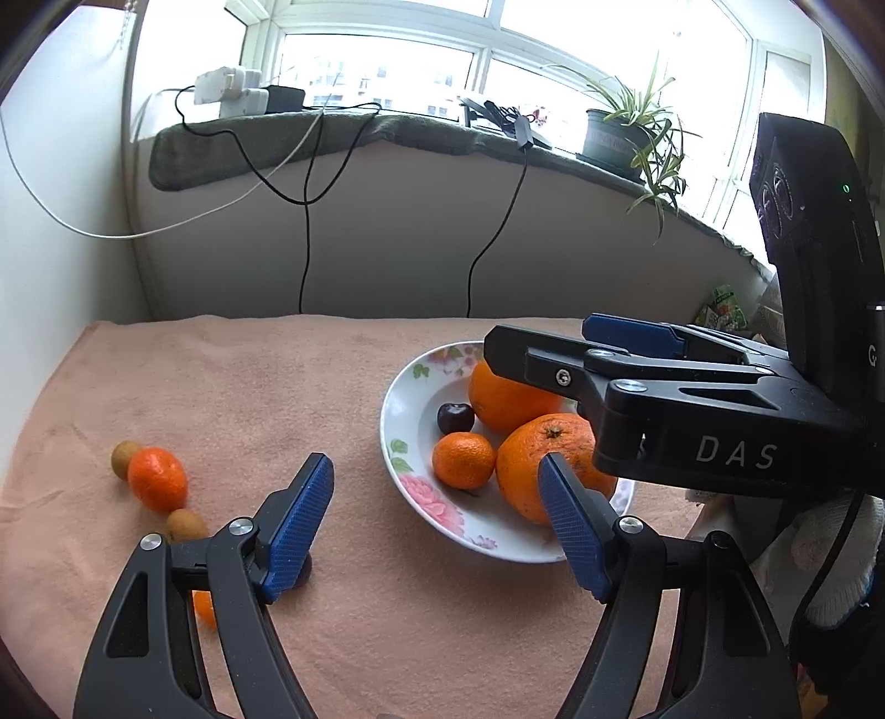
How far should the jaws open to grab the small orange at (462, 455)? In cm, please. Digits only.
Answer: 3.7
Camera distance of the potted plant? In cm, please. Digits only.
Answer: 34.3
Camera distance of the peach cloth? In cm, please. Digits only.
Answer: 13.8
